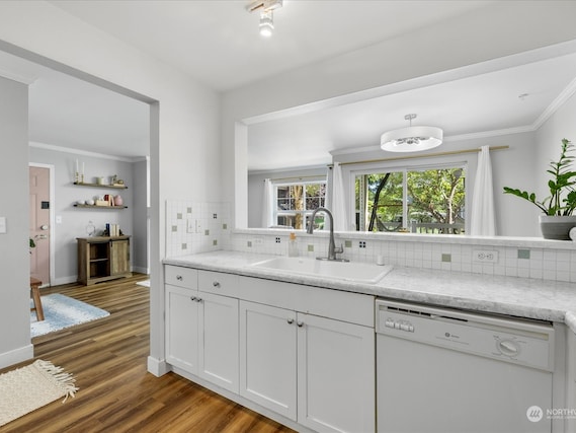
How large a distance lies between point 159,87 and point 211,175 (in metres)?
0.78

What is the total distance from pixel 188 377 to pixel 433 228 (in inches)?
166

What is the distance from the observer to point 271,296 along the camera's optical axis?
1555 millimetres

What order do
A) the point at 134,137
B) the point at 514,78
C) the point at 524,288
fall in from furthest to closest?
the point at 134,137 → the point at 514,78 → the point at 524,288

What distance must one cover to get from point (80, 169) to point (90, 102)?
276cm

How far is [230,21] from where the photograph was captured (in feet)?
5.42

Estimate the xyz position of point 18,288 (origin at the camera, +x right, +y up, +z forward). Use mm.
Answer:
(-2191, -585, 2209)

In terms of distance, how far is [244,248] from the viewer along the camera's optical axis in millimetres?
2445

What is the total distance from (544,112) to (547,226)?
2.68 meters

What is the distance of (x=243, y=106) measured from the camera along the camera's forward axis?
2422 mm

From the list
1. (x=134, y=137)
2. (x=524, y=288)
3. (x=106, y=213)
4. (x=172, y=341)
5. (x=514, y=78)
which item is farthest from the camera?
(x=106, y=213)

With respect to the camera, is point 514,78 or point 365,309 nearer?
point 365,309

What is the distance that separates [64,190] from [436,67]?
5786mm

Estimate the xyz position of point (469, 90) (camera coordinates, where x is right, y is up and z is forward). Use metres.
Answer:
(1.73, 1.20, 2.70)

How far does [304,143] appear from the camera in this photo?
4.71 m

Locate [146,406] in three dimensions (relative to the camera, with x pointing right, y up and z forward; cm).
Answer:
(-89, -119, 172)

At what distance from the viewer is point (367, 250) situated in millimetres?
1920

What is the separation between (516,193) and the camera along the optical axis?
1.51 metres

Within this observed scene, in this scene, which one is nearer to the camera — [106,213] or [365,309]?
[365,309]

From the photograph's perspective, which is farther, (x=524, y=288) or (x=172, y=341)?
(x=172, y=341)

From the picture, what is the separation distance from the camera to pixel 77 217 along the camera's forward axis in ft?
16.4

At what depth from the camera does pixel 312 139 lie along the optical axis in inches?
176

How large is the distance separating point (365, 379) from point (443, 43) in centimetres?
188
